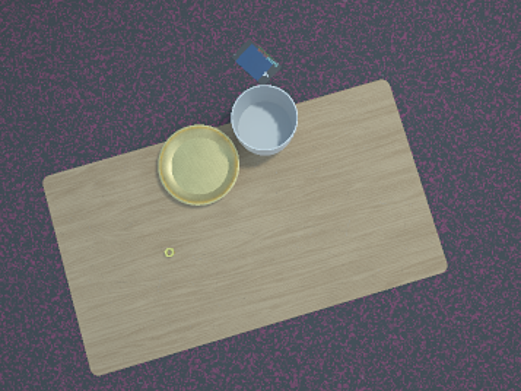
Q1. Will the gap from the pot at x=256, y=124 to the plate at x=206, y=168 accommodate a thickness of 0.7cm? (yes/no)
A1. Yes

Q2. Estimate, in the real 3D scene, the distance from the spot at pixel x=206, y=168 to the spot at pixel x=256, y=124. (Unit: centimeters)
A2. Approximately 12.7cm

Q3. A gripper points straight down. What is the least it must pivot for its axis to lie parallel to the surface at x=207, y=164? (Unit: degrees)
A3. Approximately 90 deg

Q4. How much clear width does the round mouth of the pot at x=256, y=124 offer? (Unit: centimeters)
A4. Approximately 11.4cm

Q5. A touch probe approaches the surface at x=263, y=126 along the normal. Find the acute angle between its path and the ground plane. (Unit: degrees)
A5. Approximately 90 deg

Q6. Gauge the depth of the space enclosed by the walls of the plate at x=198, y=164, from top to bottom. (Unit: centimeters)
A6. Approximately 1.6cm

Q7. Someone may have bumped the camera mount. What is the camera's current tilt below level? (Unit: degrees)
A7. Approximately 85 deg

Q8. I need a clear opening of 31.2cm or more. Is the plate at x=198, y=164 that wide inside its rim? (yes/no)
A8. No

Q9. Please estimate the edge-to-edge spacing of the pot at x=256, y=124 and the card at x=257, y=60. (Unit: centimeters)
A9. Approximately 3.1cm

